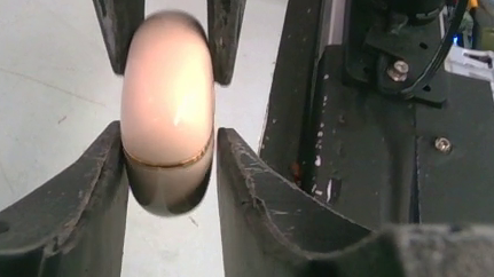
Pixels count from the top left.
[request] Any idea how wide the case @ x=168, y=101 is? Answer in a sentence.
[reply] The estimated width of the case @ x=168, y=101 is 2.2cm.
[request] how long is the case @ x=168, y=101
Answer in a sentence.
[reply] The estimate for the length of the case @ x=168, y=101 is 5.3cm.
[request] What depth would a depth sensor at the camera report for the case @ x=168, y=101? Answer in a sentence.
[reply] The picture puts the case @ x=168, y=101 at a depth of 11.3cm.
